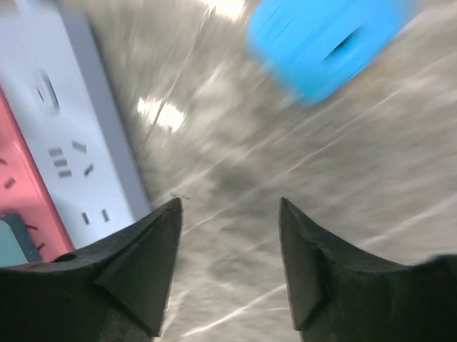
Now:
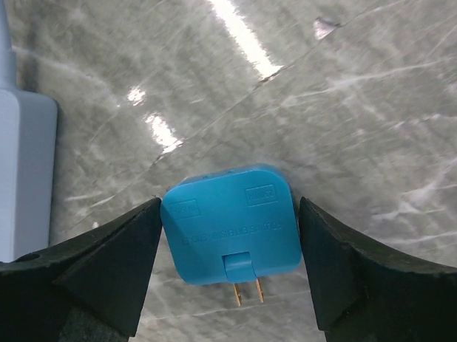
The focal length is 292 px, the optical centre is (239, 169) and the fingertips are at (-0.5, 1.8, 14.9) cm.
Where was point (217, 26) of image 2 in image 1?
out of view
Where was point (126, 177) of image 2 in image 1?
[178, 60]
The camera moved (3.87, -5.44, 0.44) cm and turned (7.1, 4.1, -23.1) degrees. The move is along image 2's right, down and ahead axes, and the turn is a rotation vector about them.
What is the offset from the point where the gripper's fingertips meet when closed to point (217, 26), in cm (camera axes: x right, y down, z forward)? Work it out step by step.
In image 1: out of view, so can't triangulate
Depth: about 13.8 cm
Right of the camera: about -1.1 cm
Down from the camera: about -6.9 cm
Offset = (right, down, depth) - fingertips = (-1.1, -6.9, 13.8) - (-0.5, 1.8, 14.9) = (-0.6, -8.7, -1.1) cm
Between the fingers? no
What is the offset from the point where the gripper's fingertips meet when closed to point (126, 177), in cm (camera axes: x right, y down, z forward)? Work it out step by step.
In image 1: (178, 60)
Lens distortion: small
Corrected for the turn = (178, 60) rotated by (-7.1, -4.1, 23.1) degrees = (199, 79)
Disparity in y = 79 - 177 = -98 px
Pixels from centre = 79 - 169 = -90 px
Depth = (focal length * move down - pixels from centre * move ahead) / disparity = (292 * (-5.44) - (-90) * 0.44) / (-98) = (-1588.48 - (-39.6)) / (-98) = -1548.88 / (-98) = 15.8 cm
Right of the camera = (x - centre x) * depth / focal length = (126 - 239) * 15.8 / 292 = -6.1 cm
Down from the camera = (y - centre y) * depth / focal length = (177 - 169) * 15.8 / 292 = 0.4 cm
Offset = (right, down, depth) - fingertips = (-6.1, 0.4, 15.8) - (-0.5, 1.8, 14.9) = (-5.6, -1.4, 0.9) cm
Between the fingers? no
